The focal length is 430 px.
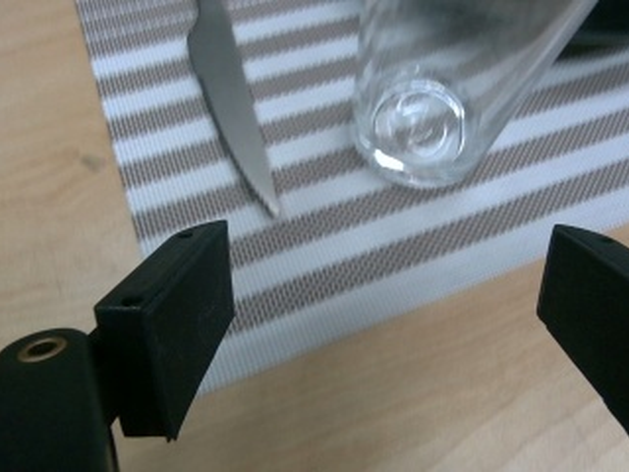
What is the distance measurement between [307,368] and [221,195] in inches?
2.90

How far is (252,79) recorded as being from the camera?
0.189 m

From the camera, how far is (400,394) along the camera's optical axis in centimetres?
14.4

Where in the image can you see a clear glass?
[433, 99]

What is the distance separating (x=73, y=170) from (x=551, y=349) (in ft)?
0.637

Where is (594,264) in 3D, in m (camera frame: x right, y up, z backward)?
(0.054, -0.005, -0.077)

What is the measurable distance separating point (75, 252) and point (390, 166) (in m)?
0.124

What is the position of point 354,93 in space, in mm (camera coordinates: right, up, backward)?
(18, 63, -187)

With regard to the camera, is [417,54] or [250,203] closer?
[250,203]

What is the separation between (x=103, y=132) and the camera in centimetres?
18.0

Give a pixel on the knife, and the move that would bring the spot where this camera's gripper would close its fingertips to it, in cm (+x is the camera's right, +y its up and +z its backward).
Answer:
(230,109), offset (-5.3, 6.0, -6.8)

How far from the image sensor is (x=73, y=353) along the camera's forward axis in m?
0.065

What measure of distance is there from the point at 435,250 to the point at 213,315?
9.9cm

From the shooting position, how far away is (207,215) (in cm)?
16.7

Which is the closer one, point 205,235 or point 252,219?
point 205,235

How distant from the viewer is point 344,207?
168 mm

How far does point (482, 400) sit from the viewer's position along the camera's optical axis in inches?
5.62

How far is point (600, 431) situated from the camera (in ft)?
0.454

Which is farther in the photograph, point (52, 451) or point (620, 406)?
point (620, 406)
